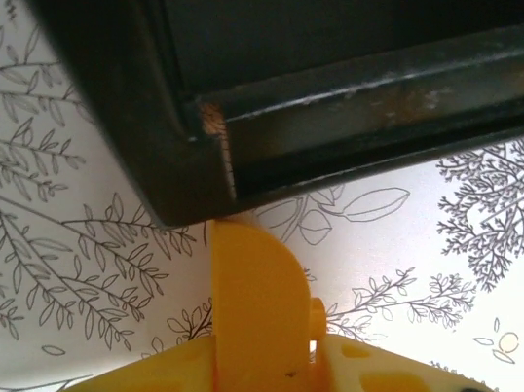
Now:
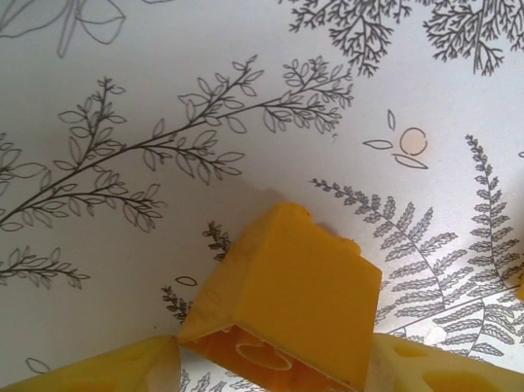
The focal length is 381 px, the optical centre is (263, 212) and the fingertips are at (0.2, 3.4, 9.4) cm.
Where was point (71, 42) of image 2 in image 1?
[289, 239]
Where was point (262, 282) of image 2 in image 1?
out of view
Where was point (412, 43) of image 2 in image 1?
[523, 272]
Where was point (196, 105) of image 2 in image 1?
[363, 296]
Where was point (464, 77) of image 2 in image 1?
out of view
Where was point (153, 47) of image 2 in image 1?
[344, 251]
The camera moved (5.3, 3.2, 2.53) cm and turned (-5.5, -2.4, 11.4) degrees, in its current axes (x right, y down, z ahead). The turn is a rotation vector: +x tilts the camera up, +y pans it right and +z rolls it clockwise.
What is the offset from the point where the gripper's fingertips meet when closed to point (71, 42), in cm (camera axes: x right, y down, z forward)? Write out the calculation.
Match in image 1: (289, 239)
Lens distortion: small
Corrected for the turn = (289, 239) rotated by (5.5, 2.4, -11.4) degrees = (306, 195)
Shift in x = 306 − 71 = 235 px
Pixels from centre = 306 − 263 = 43 px
Depth = (focal length × move right − pixels from centre × move ahead) / shift = (381 × 5.3 − 43 × 2.53) / 235 = (2019.3 − 108.79) / 235 = 1910.51 / 235 = 8.1 cm
Right of the camera = (x − centre x) × depth / focal length = (71 − 263) × 8.1 / 381 = -4.1 cm
Down from the camera = (y − centre y) × depth / focal length = (42 − 212) × 8.1 / 381 = -3.6 cm
From the fingertips = (right, down, depth) − fingertips = (-4.1, -3.6, 8.1) − (0.2, 3.4, 9.4) = (-4.3, -7.0, -1.3) cm
Is that point where the fingertips would close? no
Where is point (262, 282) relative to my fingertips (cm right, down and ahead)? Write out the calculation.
Match in image 1: out of view, so can't triangulate
Estimated depth ≈ 7.4 cm
Right of the camera = (x − centre x) × depth / focal length = (262 − 263) × 7.4 / 381 = 0.0 cm
Down from the camera = (y − centre y) × depth / focal length = (282 − 212) × 7.4 / 381 = 1.4 cm
From the fingertips = (right, down, depth) − fingertips = (0.0, 1.4, 7.4) − (0.2, 3.4, 9.4) = (-0.2, -2.0, -2.0) cm
Is that point where the fingertips would close? no
